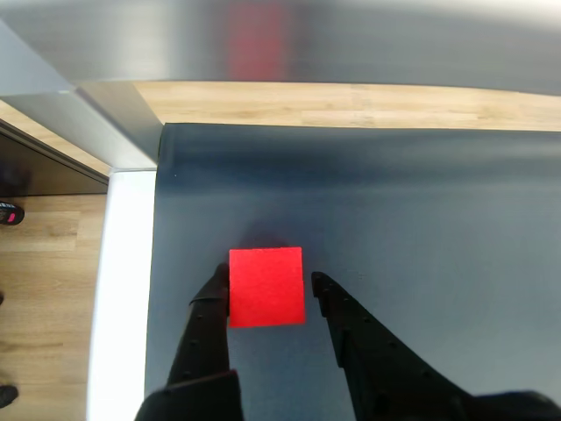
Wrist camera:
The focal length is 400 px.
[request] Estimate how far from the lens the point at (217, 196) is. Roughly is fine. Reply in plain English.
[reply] It's roughly 22 centimetres from the lens.
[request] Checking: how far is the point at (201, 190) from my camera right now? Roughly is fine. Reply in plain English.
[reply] About 22 centimetres.
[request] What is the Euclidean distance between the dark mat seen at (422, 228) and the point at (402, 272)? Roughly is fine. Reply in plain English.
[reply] Roughly 3 centimetres.
